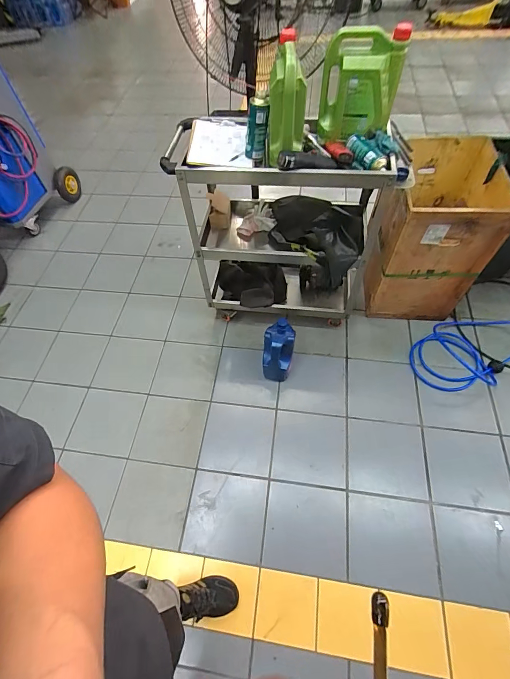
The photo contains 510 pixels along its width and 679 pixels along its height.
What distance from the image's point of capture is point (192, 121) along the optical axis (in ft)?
4.16

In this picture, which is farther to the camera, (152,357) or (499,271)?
(499,271)

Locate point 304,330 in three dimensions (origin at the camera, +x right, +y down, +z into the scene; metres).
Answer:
(0.253, -0.038, 1.742)

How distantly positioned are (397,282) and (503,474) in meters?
0.94

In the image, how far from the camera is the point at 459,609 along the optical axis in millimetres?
1111

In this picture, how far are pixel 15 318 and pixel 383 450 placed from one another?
2.15 meters

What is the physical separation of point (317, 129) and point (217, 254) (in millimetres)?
562

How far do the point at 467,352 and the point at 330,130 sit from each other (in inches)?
48.27

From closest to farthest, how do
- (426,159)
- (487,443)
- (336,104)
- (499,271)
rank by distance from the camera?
(336,104) → (487,443) → (426,159) → (499,271)

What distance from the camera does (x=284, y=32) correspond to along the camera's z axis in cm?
108.2

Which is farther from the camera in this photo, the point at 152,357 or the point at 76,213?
the point at 76,213

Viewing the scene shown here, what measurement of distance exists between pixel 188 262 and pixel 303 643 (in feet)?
6.21

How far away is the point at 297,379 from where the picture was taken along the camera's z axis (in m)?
1.61

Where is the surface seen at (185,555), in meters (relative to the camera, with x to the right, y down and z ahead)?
(-0.266, 0.821, 1.182)

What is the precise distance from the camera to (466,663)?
1010mm

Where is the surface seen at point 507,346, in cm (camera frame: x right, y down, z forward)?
(126.7, 4.8, 170.9)

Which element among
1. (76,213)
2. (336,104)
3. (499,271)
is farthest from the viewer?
(76,213)

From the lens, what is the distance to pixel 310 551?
1.22 metres

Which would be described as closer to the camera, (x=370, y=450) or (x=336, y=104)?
(x=336, y=104)

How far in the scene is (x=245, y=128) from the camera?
4.117 feet

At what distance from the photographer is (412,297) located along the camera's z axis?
65.54 inches

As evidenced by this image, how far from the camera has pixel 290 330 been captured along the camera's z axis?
1.45m

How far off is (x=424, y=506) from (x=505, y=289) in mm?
1372
